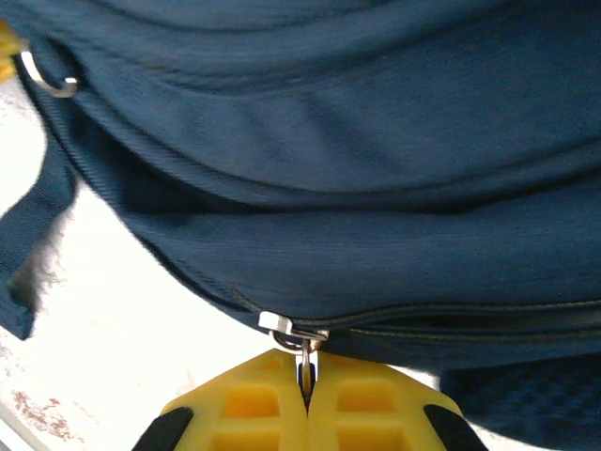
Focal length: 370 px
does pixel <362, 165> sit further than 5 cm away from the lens yes
